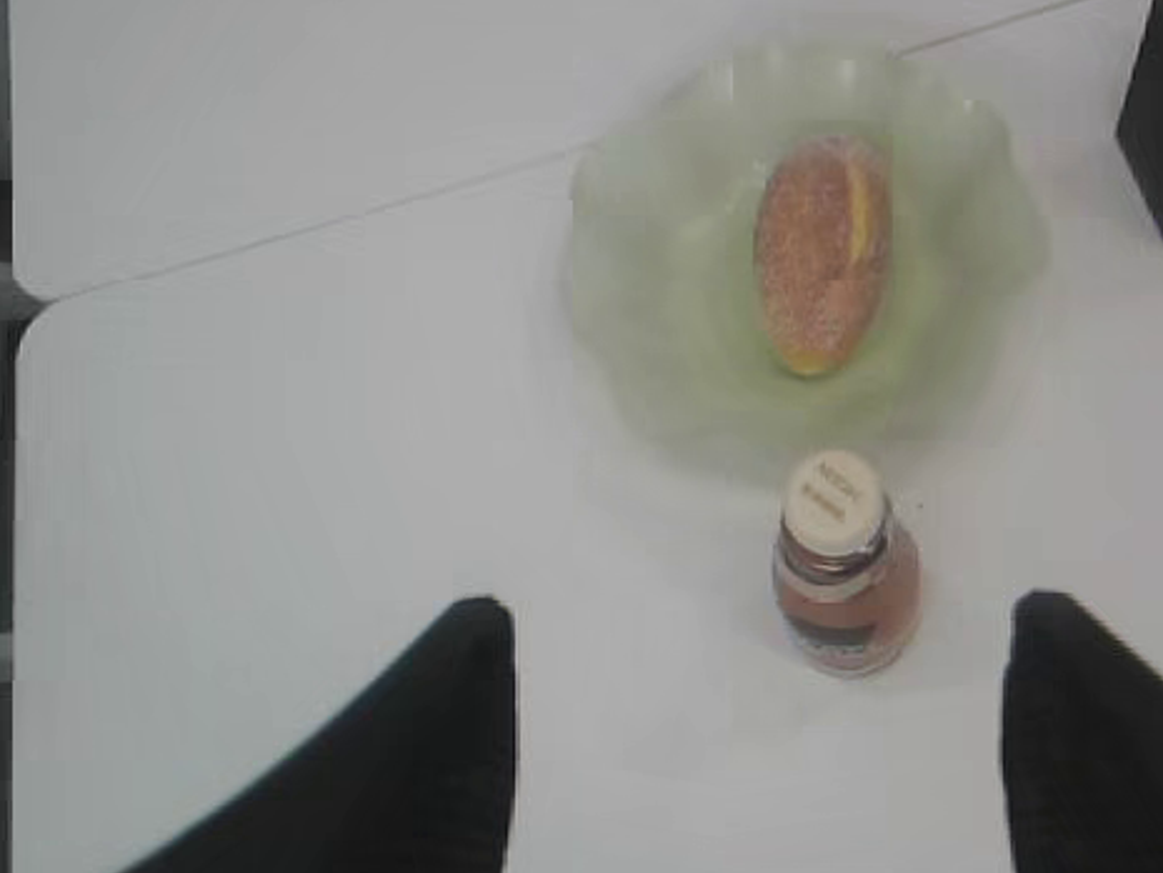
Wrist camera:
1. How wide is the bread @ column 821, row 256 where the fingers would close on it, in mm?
approximately 60 mm
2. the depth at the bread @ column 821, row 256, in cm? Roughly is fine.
approximately 54 cm
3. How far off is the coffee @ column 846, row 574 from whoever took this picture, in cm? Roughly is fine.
approximately 41 cm
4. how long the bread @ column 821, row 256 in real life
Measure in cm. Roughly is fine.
approximately 11 cm
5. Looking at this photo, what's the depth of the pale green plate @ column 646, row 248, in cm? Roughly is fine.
approximately 60 cm
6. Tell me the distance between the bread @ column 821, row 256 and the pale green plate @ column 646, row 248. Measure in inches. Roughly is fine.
approximately 4 in
